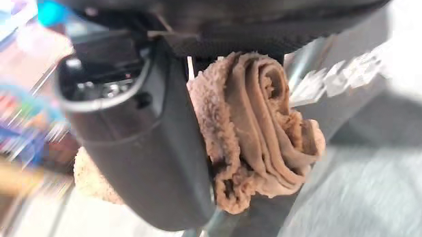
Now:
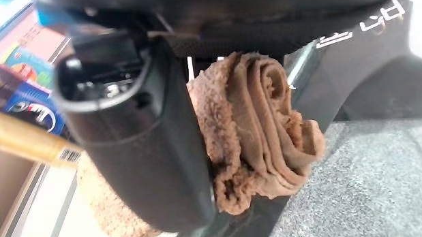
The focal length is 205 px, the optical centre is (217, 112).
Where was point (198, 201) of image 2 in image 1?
on the gripper
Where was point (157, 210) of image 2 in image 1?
on the gripper
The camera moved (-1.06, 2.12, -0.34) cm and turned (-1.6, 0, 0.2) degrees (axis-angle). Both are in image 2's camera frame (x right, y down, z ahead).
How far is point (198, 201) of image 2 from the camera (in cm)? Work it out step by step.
Same point in image 1: it moves with the camera, so can't triangulate
Depth: about 7.8 cm
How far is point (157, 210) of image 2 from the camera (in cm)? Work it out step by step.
Same point in image 1: it moves with the camera, so can't triangulate
Depth: about 7.6 cm
